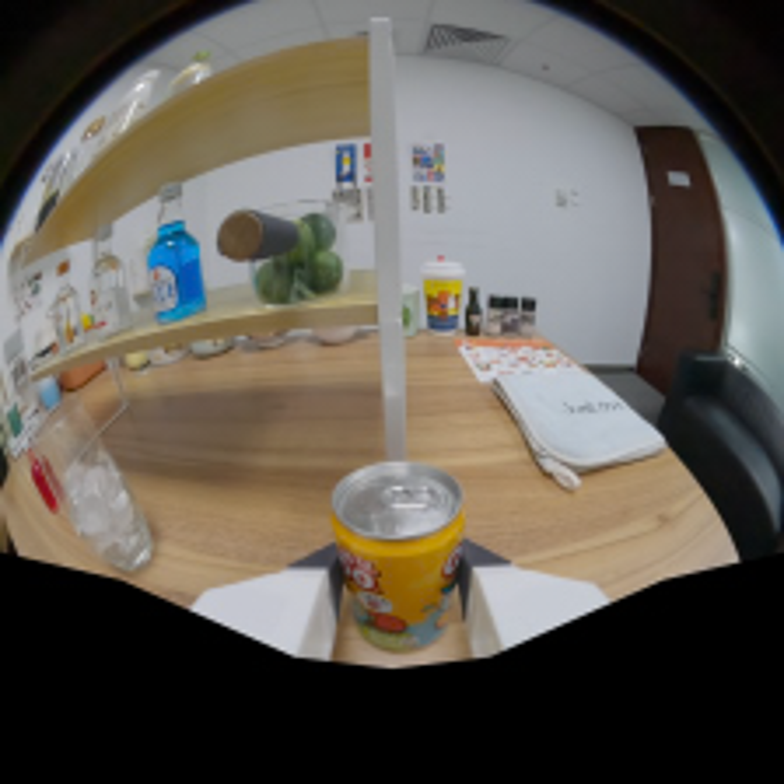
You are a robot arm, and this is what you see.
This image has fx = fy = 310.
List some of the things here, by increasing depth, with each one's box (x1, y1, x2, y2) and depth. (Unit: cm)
green lime: [287, 220, 315, 266], 13.4 cm
green lime: [301, 214, 336, 252], 13.9 cm
green lime: [256, 256, 294, 304], 14.0 cm
blue glass bottle: [147, 182, 206, 326], 14.0 cm
clear glass bowl: [248, 200, 350, 304], 14.4 cm
green lime: [304, 252, 343, 294], 14.8 cm
wooden shelf: [32, 270, 378, 382], 16.2 cm
white fabric pouch: [494, 368, 665, 490], 28.7 cm
spice jar: [483, 294, 504, 336], 57.7 cm
spice jar: [518, 298, 536, 340], 58.8 cm
spice jar: [500, 298, 522, 336], 58.9 cm
small dark bottle: [466, 287, 483, 336], 59.1 cm

